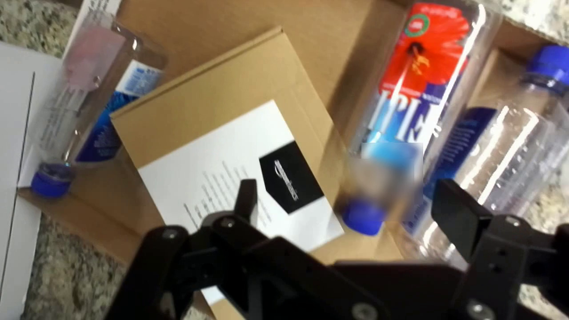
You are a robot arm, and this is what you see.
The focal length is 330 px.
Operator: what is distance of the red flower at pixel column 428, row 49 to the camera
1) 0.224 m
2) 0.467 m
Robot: 1
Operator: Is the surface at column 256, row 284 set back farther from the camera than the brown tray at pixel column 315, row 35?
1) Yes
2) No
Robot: 2
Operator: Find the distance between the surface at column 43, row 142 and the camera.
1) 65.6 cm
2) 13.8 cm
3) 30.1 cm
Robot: 3
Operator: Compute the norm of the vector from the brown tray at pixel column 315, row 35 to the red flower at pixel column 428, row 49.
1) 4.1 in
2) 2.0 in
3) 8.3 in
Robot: 1
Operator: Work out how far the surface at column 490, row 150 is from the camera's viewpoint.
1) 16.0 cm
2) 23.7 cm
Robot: 2
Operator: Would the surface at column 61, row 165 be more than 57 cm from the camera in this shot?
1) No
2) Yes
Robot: 1
